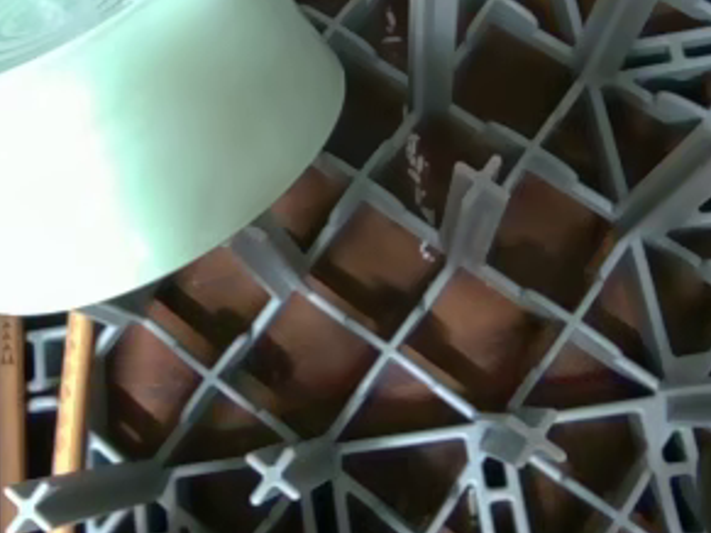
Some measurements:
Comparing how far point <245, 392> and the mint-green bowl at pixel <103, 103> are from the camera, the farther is point <245, 392>.
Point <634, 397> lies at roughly 0.24 m from the camera.
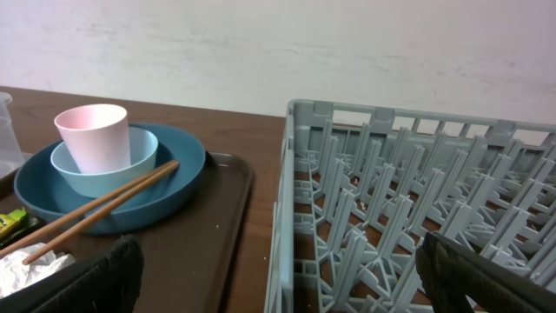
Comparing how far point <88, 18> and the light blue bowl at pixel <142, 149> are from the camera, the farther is point <88, 18>.
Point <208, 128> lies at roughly 0.54 m from the camera.
